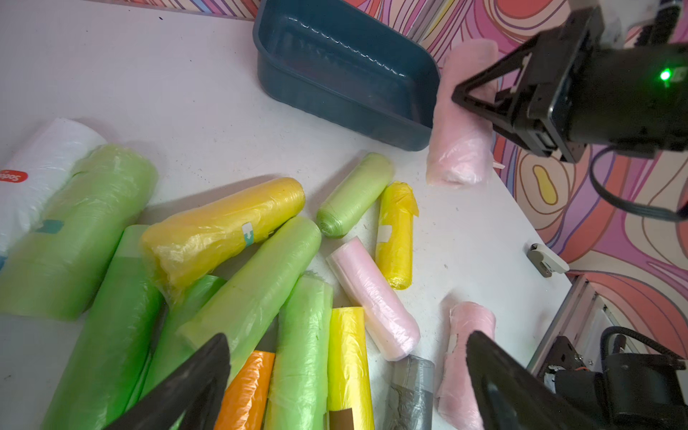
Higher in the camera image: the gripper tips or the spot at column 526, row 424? The gripper tips are higher in the camera image.
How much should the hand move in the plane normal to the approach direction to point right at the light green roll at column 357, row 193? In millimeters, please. Shift 16 millimeters to the right and 36 millimeters down.
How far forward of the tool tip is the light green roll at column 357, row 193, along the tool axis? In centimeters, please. Roughly 23.2 centimeters.
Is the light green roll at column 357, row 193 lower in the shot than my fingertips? No.
